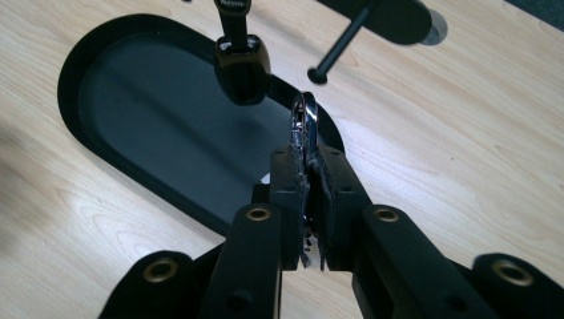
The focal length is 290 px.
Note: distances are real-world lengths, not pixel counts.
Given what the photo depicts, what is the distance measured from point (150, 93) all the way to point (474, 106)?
353 mm

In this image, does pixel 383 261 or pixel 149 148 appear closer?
pixel 383 261

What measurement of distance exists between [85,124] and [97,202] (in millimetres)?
83

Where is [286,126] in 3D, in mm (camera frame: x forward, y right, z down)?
(304, 5, -34)

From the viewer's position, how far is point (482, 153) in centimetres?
30.8

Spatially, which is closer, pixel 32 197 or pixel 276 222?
pixel 276 222

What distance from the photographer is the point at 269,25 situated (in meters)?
0.329

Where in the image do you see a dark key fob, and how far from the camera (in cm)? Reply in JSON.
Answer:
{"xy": [242, 65], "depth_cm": 20.4}

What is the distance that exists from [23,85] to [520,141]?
53.7 centimetres

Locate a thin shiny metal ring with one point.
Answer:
(305,122)

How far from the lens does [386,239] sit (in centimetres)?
6.4

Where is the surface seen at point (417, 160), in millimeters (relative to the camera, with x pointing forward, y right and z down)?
(304, 143, 1)

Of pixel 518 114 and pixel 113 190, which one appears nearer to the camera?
pixel 113 190

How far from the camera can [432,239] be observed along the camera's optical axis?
28.8cm

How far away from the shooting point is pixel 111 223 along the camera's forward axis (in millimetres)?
280

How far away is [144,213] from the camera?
28.3 centimetres

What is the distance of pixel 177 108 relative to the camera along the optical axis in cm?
30.4

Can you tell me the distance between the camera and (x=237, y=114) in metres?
0.304

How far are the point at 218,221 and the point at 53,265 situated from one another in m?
0.159
